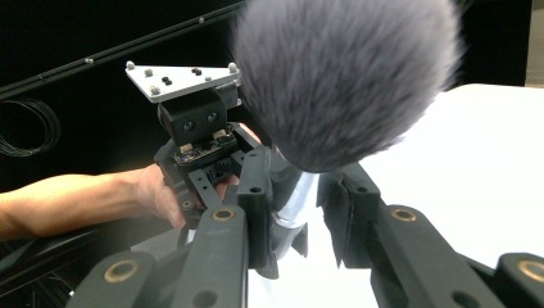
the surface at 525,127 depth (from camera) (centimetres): 33.4
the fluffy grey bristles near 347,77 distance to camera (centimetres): 5.2
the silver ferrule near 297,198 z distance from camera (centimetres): 8.8
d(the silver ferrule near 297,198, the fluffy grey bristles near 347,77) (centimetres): 4.6
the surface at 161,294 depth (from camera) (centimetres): 5.7
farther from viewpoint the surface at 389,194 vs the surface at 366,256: surface at 389,194
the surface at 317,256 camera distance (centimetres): 26.5
